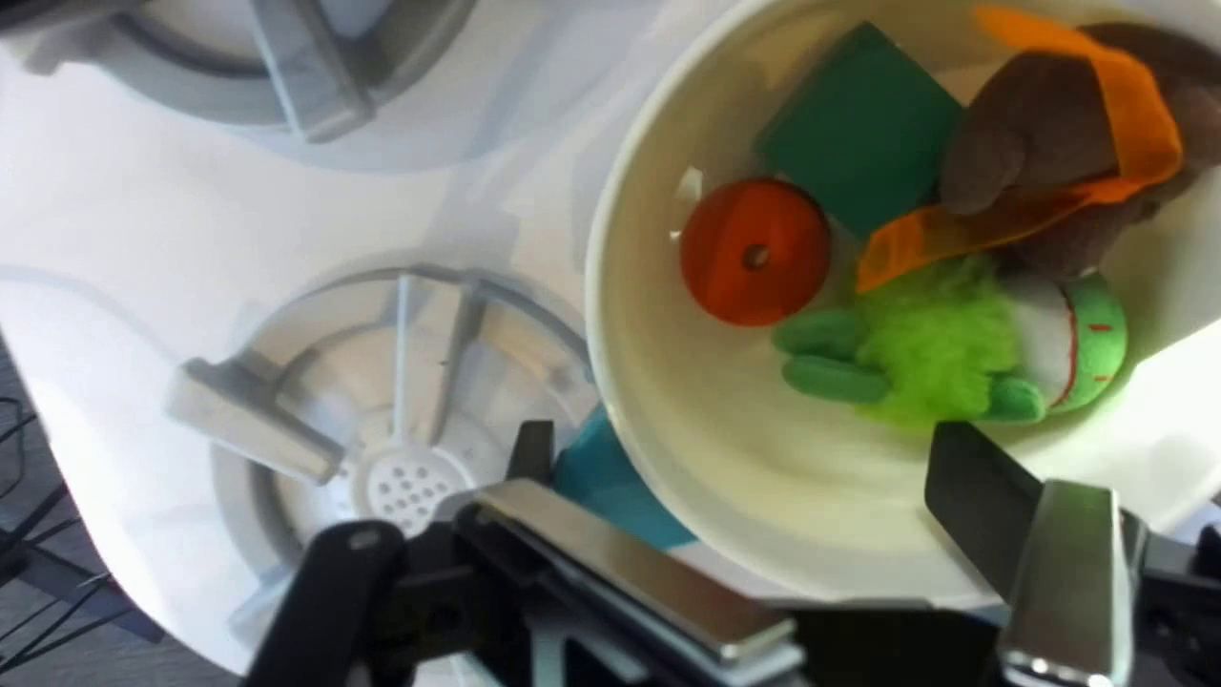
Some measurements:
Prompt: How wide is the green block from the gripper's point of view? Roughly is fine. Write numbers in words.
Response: thirty-six millimetres

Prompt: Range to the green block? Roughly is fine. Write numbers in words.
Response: one hundred forty-nine millimetres

